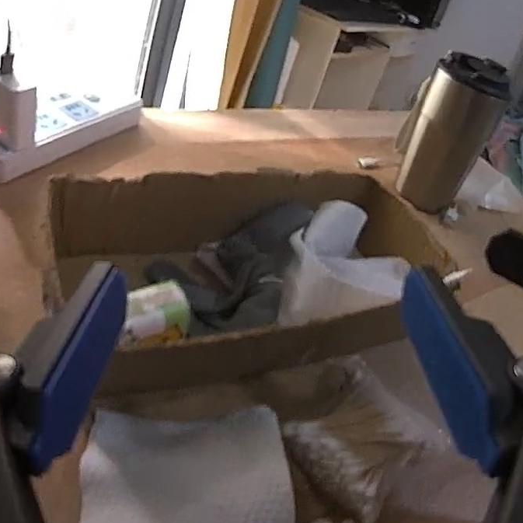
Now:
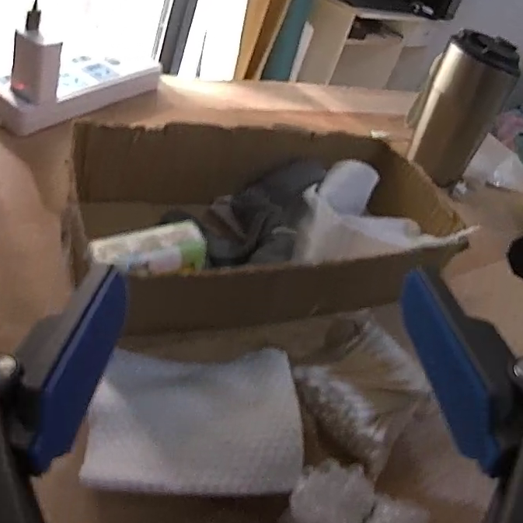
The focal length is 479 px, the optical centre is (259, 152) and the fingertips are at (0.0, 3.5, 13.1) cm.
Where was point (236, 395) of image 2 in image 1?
[226, 457]
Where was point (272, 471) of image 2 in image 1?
out of view
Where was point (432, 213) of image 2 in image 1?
[422, 251]
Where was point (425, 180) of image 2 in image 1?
[415, 217]
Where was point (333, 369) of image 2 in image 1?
[324, 424]
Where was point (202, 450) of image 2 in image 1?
[194, 515]
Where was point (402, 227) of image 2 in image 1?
[392, 267]
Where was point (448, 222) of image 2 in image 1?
[440, 262]
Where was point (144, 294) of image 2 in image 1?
[129, 363]
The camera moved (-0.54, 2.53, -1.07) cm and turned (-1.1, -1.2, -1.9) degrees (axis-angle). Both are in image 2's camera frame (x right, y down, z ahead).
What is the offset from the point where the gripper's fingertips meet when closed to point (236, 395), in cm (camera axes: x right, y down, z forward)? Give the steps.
In image 1: (226, 457)
Lens distortion: too large to triangulate
Depth: about 20.5 cm
Right of the camera: about -1.1 cm
Down from the camera: about 11.5 cm
From the fingertips = (right, down, depth) - fingertips = (-1.1, 11.5, 20.5) - (0.0, 3.5, 13.1) = (-1.1, 8.0, 7.4) cm
Between the fingers? no
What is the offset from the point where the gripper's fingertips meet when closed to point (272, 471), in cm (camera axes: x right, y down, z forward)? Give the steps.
In image 1: out of view, so can't triangulate
Depth: about 17.4 cm
Right of the camera: about 0.6 cm
Down from the camera: about 13.8 cm
From the fingertips = (right, down, depth) - fingertips = (0.6, 13.8, 17.4) - (0.0, 3.5, 13.1) = (0.6, 10.3, 4.3) cm
Between the fingers? no
